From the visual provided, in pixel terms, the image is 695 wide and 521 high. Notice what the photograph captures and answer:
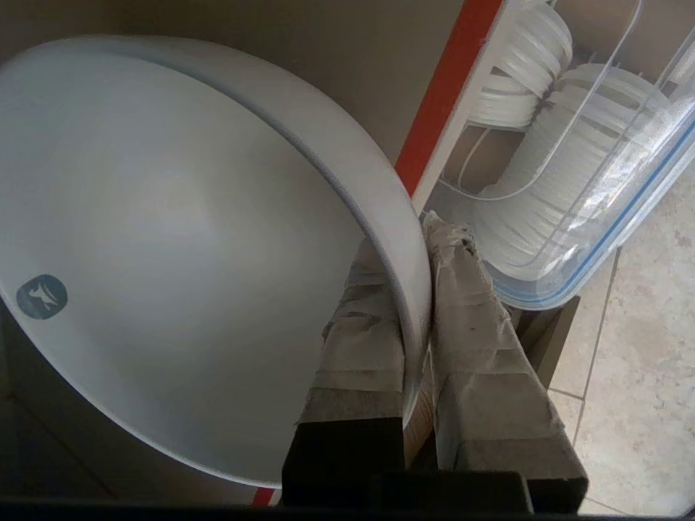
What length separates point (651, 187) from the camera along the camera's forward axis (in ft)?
0.895

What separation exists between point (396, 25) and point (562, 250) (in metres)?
0.242

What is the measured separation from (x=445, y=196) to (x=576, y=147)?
0.110 m

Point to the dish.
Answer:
[162, 239]

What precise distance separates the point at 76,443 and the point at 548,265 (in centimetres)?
41.3

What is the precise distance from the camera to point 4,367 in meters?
0.421

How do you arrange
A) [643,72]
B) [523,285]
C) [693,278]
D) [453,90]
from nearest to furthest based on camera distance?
[453,90] < [643,72] < [523,285] < [693,278]

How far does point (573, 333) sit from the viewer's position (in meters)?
0.651

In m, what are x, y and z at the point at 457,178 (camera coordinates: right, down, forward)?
(0.088, -0.065, 0.365)

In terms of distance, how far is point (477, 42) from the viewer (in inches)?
4.62

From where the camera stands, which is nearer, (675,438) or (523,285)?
(523,285)

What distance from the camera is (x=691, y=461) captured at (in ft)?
2.008

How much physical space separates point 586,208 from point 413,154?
217 mm

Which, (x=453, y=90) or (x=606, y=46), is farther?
(x=606, y=46)

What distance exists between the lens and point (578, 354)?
2.155ft

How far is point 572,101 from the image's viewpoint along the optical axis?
30.2cm

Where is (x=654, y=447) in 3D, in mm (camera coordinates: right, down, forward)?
(444, 271, 635)

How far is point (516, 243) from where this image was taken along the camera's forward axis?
33.9 centimetres
